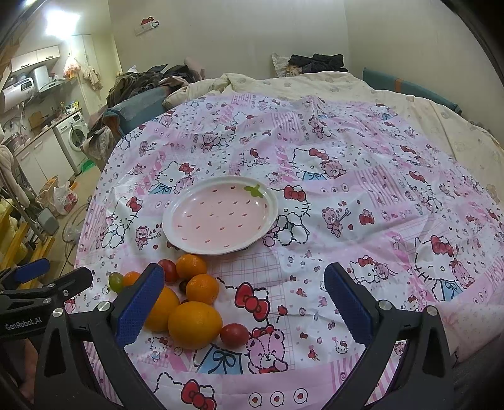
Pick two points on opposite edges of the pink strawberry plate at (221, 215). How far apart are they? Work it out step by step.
True size ≈ 19.4 cm
Opposite edges: (162, 224), (277, 207)
Size in the image = √((277 - 162)² + (224 - 207)²) = 116 px
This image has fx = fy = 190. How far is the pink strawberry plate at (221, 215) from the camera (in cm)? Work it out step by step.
Distance = focal length · true size / size in the image = 190 · 19.4 / 116 = 31.8 cm
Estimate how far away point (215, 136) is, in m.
0.525
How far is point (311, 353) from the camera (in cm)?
15.5
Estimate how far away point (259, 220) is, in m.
0.321
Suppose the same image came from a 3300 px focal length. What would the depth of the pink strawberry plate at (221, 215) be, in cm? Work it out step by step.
Distance = focal length · true size / size in the image = 3300 · 19.4 / 116 = 551.9 cm
